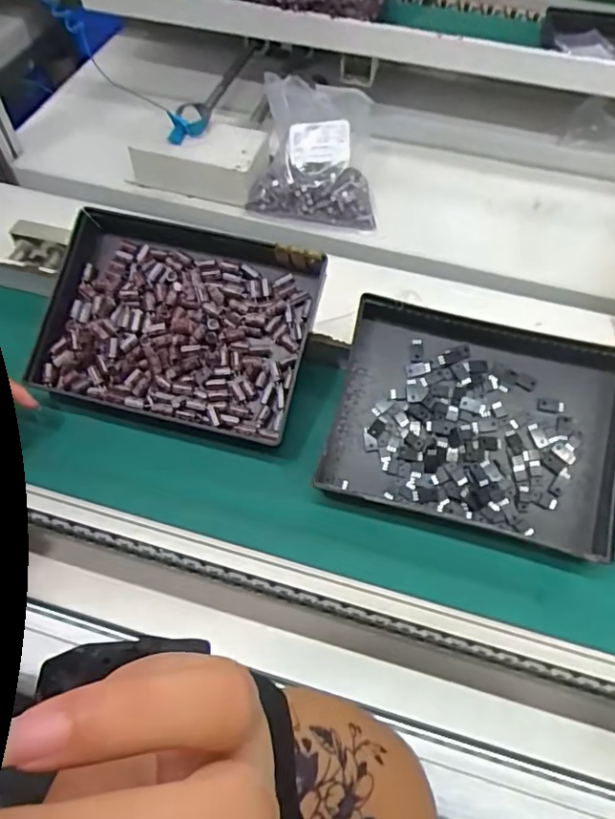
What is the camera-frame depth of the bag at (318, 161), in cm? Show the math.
Opposite edges: (296, 75), (296, 220)
True span across the line of sight ~ 20.8 cm
Span in the image = 220 - 75 = 145 px
Focal length ~ 560 px
Depth = focal length * true span / span in the image = 560 * 20.8 / 145 = 80.3 cm
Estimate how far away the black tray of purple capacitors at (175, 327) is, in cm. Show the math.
Opposite edges: (53, 290), (304, 352)
True span across the line of sight ~ 22.5 cm
Span in the image = sqrt((304 - 53)**2 + (352 - 290)**2) = 259 px
Depth = focal length * true span / span in the image = 560 * 22.5 / 259 = 48.6 cm
